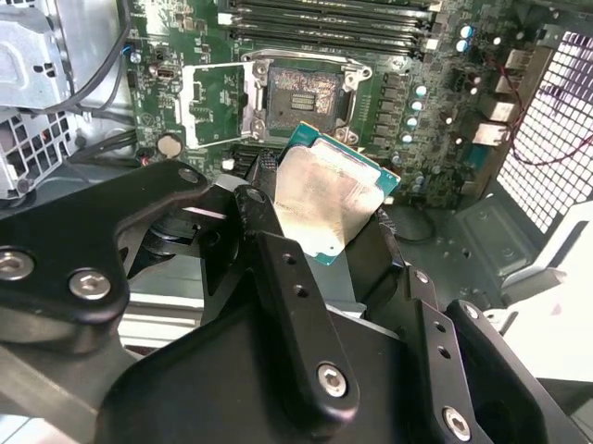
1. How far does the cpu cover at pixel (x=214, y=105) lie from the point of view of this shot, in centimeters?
31
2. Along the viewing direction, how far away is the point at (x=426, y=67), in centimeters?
28
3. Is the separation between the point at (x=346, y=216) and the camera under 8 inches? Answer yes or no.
yes
